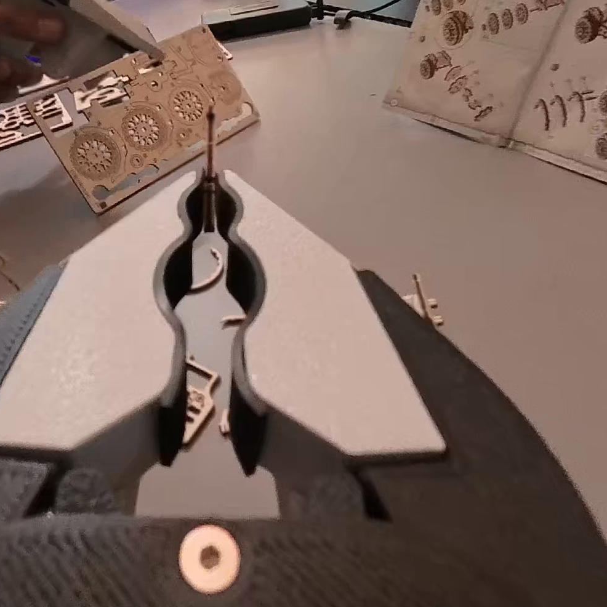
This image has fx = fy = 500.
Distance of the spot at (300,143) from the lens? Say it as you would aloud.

thirty-six centimetres

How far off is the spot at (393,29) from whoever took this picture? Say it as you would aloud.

fifty-one centimetres

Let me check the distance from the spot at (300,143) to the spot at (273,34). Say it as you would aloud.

twenty-six centimetres

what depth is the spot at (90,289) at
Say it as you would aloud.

eight centimetres

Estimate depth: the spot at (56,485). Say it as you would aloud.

six centimetres

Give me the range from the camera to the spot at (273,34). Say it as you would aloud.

fifty-four centimetres

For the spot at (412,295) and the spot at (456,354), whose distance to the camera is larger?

the spot at (412,295)

